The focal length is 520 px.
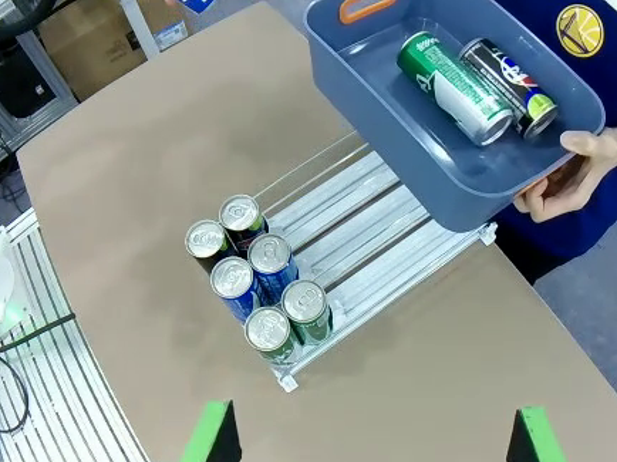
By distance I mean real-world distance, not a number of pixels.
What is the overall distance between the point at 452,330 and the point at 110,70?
1898 mm

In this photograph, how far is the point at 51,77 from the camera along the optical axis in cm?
177.3

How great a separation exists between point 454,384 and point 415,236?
0.223m

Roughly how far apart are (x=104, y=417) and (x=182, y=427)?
0.235 m

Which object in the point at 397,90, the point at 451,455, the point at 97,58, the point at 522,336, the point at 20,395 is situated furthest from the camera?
the point at 97,58

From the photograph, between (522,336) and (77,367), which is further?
(77,367)

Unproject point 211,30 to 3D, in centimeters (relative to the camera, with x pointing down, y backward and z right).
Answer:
(-40.8, -98.0, -20.4)

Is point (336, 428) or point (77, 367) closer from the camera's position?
point (336, 428)

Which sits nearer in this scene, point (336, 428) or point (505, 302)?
point (336, 428)

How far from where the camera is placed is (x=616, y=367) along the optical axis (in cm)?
146.1

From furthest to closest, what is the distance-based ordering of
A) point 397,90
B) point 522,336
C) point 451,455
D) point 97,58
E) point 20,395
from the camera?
point 97,58, point 20,395, point 522,336, point 451,455, point 397,90

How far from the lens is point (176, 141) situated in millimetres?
869

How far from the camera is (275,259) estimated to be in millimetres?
601

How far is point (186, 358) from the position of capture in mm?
708

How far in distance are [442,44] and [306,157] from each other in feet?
1.082

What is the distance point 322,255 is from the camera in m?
0.744

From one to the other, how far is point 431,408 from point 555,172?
1.171 feet

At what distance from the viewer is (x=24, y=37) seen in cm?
158.0

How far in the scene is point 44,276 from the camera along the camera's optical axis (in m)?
0.932

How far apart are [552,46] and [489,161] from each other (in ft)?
0.623

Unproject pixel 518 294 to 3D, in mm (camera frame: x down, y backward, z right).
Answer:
(90, -693, 302)

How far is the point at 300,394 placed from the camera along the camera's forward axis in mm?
670

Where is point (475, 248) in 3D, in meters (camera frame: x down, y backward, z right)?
(0.023, -0.728, 0.246)
